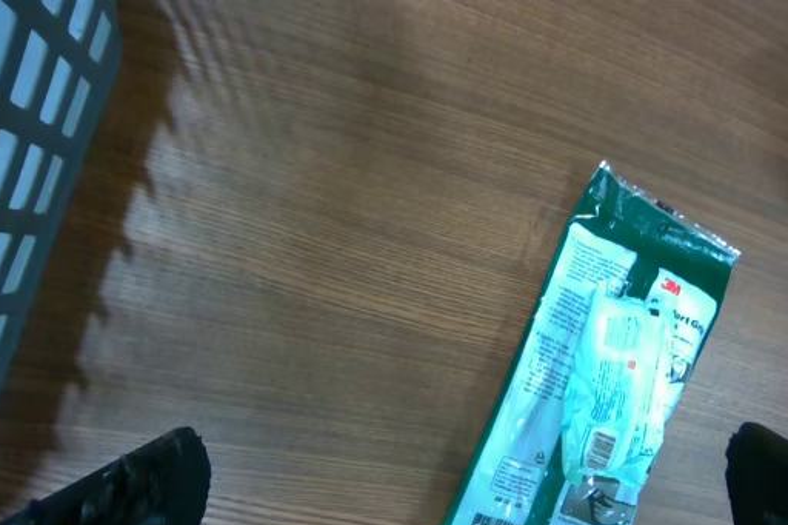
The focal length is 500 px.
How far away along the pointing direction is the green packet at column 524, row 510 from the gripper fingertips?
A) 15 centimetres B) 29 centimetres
A) 15 centimetres
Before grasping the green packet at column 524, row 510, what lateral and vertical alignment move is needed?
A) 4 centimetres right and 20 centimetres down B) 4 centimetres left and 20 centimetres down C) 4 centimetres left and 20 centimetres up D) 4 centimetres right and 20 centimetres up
A) 4 centimetres right and 20 centimetres down
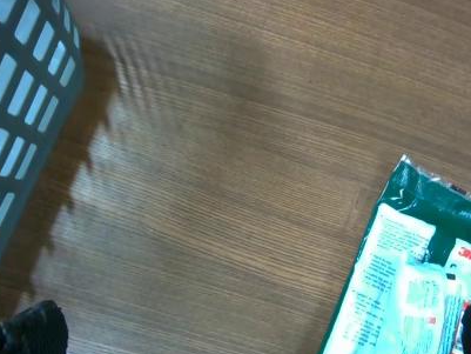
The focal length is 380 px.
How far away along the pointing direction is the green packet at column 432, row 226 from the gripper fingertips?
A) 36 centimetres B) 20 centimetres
B) 20 centimetres
